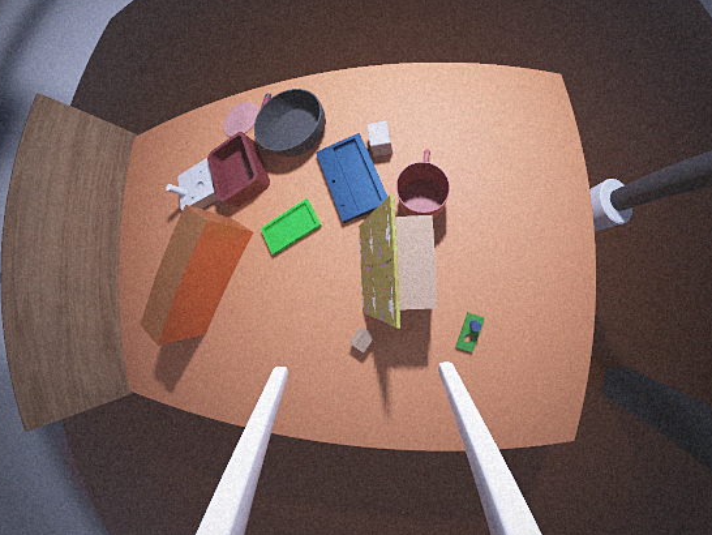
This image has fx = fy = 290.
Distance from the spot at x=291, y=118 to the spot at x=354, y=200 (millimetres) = 239
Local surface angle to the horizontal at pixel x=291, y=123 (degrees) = 0
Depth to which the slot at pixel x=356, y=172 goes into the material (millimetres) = 11
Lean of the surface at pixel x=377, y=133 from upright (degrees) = 90
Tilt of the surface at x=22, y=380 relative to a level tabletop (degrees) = 90
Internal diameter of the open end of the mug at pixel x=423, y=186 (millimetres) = 79
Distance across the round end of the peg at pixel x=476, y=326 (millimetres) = 16
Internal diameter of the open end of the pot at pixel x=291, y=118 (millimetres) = 133
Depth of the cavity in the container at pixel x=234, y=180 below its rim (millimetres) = 44
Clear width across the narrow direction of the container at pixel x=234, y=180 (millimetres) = 82
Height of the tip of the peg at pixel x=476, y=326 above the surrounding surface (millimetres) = 25
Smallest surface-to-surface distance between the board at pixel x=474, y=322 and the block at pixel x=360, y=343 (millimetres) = 141
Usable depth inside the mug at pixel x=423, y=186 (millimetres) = 74
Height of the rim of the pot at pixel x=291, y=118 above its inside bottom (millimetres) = 54
